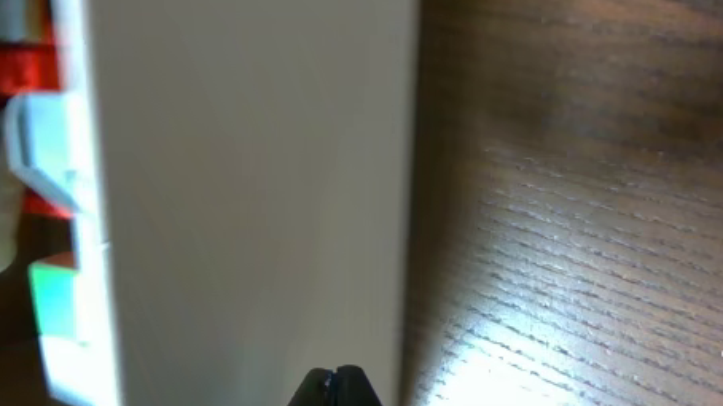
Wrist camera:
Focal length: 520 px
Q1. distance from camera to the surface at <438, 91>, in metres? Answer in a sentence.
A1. Seen from the camera, the surface at <438, 91> lies at a depth of 0.15 metres.

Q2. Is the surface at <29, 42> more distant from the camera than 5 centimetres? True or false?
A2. True.

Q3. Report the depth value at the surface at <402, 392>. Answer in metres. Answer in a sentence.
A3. The surface at <402, 392> lies at roughly 0.17 metres from the camera.

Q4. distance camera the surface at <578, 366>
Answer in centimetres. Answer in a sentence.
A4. From the viewpoint of this photo, the surface at <578, 366> is 14 centimetres away.

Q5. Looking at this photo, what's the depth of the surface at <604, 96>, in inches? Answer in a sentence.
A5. The distance between the lens and the surface at <604, 96> is 5 inches.

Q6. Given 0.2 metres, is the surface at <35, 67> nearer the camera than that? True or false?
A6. True.

